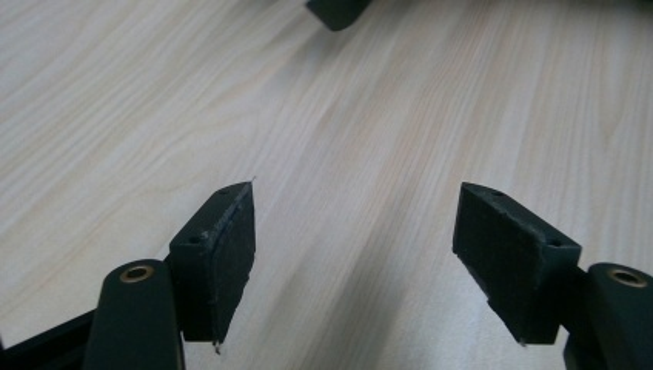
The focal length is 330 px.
Pixel <271, 341> or pixel <518, 285>, which one's closer? Reply in plain English.
Answer: Pixel <518, 285> is in front.
Please report the distance between the lens and pixel <293, 252>. In mm, please. Roughly is fine. Reply in plain English.
Answer: Its depth is about 136 mm.
delta depth pixel <200, 102> vs pixel <307, 250>? In mm, please. Roughly is fine. Reply in plain English.
Answer: Roughly 37 mm.
So how far away from us is pixel <228, 34> in this picture? In mm, please. Roughly is fine. Reply in plain English.
Answer: Around 200 mm.
